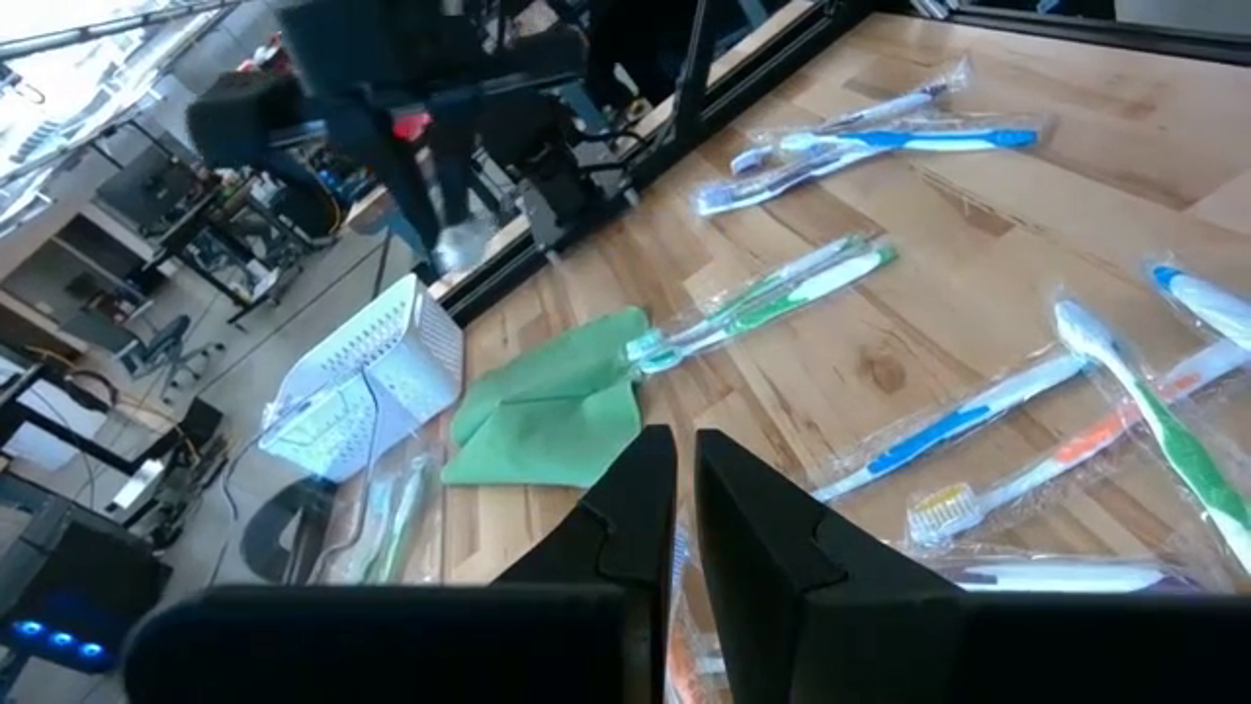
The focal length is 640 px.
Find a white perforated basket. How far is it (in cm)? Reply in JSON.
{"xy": [393, 354], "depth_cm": 56.2}
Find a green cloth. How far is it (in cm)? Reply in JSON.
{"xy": [550, 421], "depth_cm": 46.8}
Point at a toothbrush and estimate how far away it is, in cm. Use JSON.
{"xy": [1058, 370], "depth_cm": 28.0}
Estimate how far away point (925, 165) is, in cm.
43.4
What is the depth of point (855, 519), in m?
0.296
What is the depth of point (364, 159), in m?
0.305
